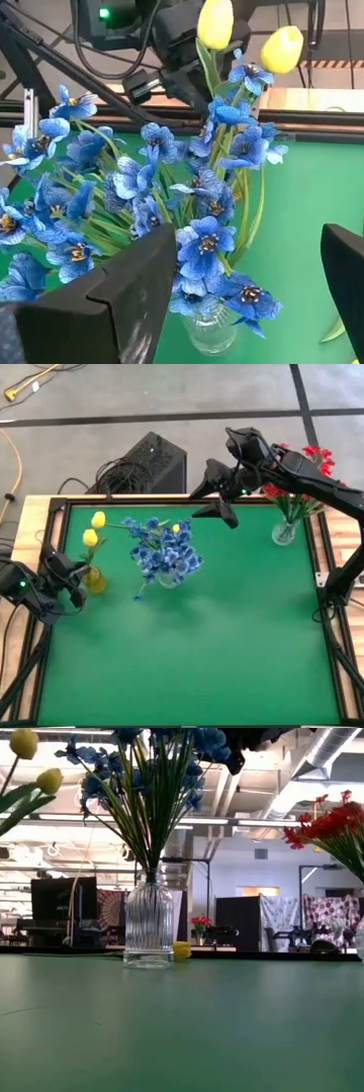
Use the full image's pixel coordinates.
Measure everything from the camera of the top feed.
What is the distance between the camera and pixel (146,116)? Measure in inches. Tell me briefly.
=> From the lens, pixel (146,116) is about 27 in away.
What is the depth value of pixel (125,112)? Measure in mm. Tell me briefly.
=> Looking through the camera, pixel (125,112) is about 675 mm away.
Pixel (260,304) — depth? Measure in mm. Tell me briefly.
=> The depth of pixel (260,304) is 156 mm.
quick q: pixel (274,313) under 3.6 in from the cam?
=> no
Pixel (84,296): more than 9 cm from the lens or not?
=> no
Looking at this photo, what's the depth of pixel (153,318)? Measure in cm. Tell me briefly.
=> The z-distance from the camera to pixel (153,318) is 9 cm.
